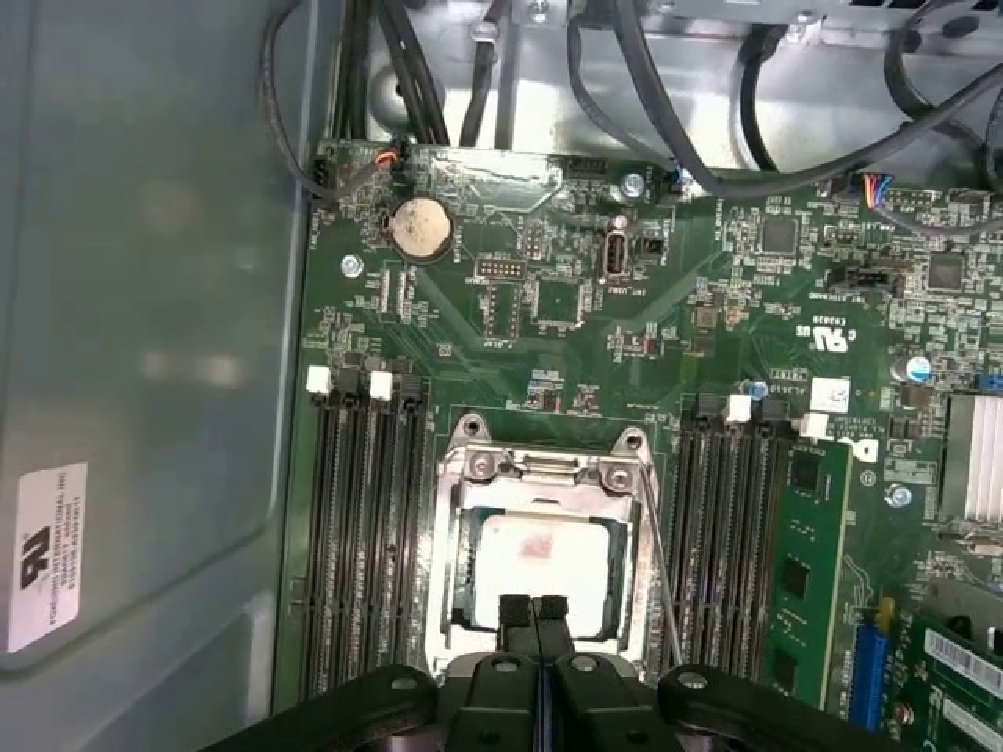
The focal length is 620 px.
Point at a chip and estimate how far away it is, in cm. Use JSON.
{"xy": [778, 227], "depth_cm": 21.2}
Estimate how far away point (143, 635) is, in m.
0.140
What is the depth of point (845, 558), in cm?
21.3
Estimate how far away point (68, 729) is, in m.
0.117
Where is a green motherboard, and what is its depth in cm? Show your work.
Position in the image: (789, 343)
Endpoints: (294, 427), (947, 436)
Size in the image = √((947 - 294)² + (436 - 427)²) = 653 px
Actual size ≈ 22.6 cm
Distance = focal length · actual size / size in the image = 620 · 22.6 / 653 = 21.5 cm
